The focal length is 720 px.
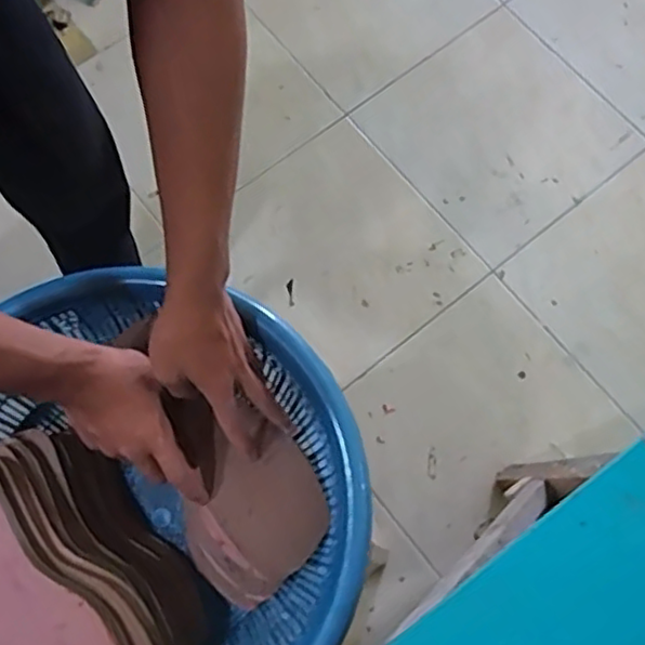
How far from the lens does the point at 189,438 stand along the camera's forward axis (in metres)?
0.611

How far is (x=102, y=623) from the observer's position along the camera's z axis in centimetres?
57.6

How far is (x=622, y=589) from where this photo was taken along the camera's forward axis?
526 mm

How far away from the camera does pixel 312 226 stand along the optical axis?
128.0 cm

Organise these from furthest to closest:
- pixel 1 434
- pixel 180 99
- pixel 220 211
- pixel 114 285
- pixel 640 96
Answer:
pixel 640 96 > pixel 1 434 > pixel 114 285 > pixel 220 211 > pixel 180 99

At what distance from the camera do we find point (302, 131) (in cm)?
133.9

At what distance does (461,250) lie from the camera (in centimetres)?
126.4

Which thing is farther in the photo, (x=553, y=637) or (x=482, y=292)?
(x=482, y=292)

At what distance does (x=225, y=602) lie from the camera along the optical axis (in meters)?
0.715

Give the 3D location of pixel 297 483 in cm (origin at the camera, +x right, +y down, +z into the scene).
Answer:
(-2.2, 13.8, 62.1)

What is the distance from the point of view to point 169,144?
466mm

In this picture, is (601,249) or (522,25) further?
(522,25)

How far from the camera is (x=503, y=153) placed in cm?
133.3

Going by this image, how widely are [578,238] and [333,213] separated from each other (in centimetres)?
43.9

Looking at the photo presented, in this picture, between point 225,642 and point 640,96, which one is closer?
point 225,642

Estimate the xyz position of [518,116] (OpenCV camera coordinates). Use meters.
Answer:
(0.376, -0.396, 1.368)

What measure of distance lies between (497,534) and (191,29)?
0.555 metres

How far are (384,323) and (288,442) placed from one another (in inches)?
24.27

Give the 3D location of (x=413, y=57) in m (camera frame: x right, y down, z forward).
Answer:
(0.178, -0.517, 1.390)

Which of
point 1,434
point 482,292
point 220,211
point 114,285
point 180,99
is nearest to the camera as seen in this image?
point 180,99

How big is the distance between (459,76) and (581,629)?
1.108 metres

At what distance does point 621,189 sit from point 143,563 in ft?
3.540

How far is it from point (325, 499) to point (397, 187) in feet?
2.649
